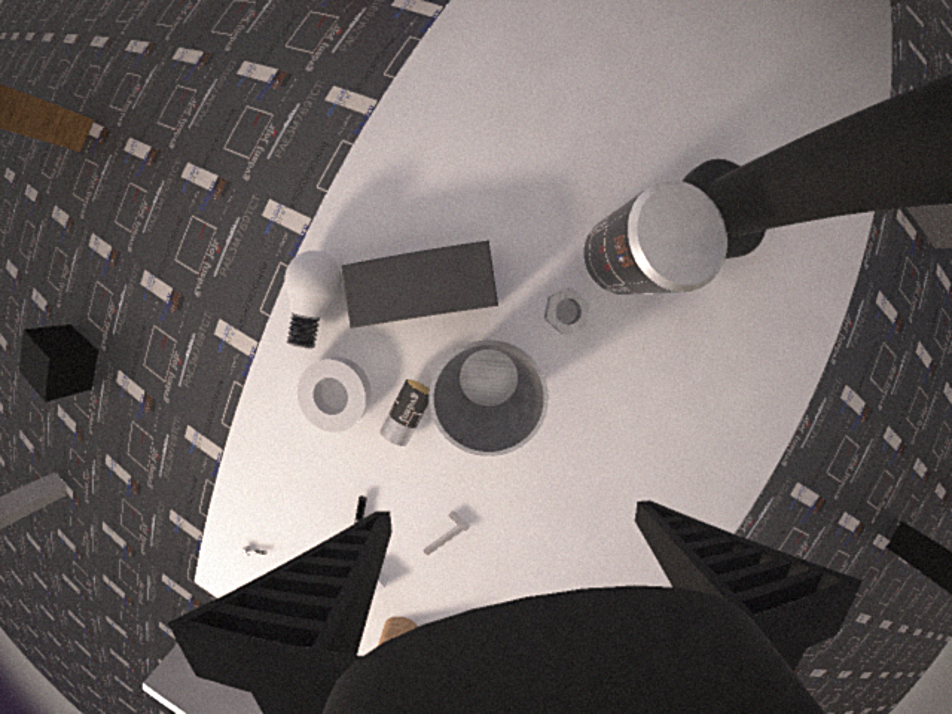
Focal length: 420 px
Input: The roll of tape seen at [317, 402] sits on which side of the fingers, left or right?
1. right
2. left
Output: 2
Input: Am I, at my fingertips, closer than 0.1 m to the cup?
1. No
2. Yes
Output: 1
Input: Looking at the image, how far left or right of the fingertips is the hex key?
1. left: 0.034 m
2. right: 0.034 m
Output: 1
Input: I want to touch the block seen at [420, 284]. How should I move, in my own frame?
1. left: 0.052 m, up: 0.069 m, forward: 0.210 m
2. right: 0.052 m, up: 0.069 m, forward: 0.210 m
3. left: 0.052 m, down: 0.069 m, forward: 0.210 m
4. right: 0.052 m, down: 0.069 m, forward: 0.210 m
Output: 1
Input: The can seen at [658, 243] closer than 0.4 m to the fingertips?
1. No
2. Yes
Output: 2
